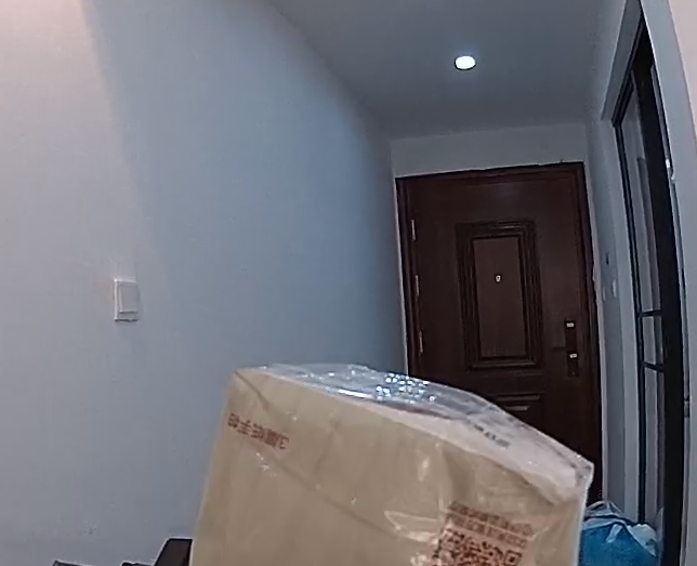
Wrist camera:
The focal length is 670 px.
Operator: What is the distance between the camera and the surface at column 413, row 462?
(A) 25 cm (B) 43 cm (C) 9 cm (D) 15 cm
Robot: (C)
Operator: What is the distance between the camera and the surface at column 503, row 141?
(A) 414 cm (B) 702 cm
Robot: (A)
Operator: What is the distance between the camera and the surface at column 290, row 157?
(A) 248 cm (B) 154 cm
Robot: (A)
